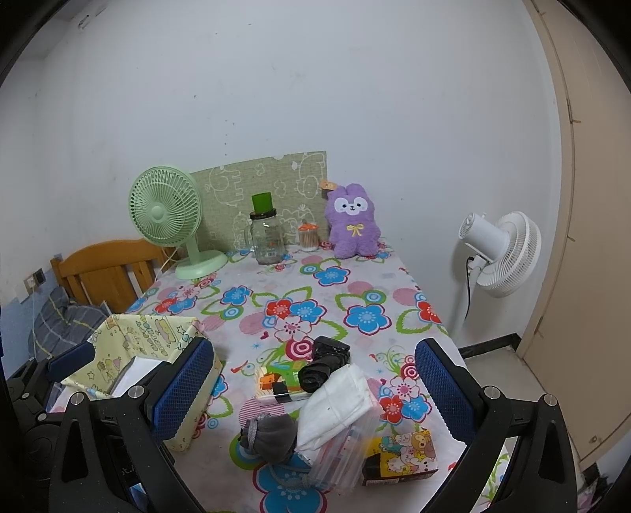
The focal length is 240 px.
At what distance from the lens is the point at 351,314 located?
1.384 ft

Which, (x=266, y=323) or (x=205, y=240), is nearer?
(x=266, y=323)

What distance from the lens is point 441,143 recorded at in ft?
2.044

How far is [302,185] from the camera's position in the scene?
701 mm

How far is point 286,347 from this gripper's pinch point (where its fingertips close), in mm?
251

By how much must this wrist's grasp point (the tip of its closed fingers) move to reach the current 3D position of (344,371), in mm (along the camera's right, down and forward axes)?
(30, 67, 104)

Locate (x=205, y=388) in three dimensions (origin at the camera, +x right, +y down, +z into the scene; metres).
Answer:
(-0.142, 0.154, 0.269)

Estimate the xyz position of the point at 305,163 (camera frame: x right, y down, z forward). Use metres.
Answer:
(-0.022, -0.317, 0.670)

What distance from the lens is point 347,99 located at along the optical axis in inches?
22.77

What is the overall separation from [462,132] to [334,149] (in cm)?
44.6

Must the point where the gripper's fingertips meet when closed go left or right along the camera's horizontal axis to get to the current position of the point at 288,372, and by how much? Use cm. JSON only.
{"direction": "left", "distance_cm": 3.2}

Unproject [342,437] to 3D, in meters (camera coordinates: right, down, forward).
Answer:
(0.028, 0.159, 0.193)

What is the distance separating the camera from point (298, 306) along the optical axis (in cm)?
46.2

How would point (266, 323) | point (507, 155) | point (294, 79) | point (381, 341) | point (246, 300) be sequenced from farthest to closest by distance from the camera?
1. point (507, 155)
2. point (294, 79)
3. point (246, 300)
4. point (266, 323)
5. point (381, 341)

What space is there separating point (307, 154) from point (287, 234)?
260 mm

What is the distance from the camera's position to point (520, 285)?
508 millimetres

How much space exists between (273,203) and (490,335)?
122.4cm

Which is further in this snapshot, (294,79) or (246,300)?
(294,79)

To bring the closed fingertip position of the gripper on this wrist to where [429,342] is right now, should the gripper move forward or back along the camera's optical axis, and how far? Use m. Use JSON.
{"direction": "back", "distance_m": 0.029}

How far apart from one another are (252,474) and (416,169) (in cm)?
81.6

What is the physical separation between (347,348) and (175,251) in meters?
0.744

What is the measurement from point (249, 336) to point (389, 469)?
0.304m

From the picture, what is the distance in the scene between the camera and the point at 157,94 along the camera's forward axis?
527mm

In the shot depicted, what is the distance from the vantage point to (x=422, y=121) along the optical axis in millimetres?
597

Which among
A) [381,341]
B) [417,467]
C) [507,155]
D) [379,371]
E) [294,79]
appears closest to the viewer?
[417,467]

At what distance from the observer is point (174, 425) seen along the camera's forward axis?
0.065 m

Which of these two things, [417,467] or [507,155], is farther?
[507,155]
